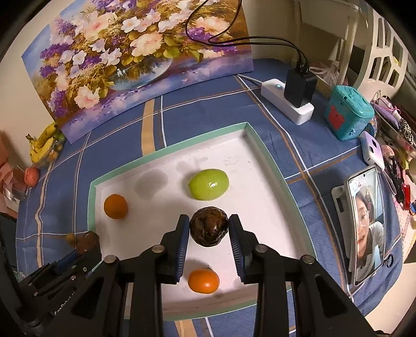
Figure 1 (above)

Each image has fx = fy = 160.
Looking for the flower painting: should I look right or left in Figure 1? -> left
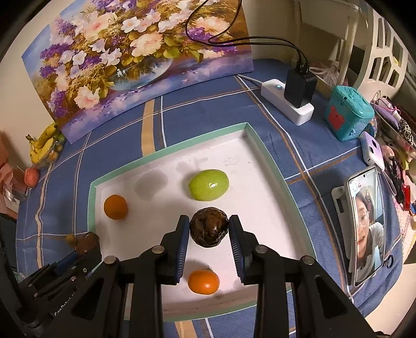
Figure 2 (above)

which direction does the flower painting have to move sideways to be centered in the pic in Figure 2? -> right
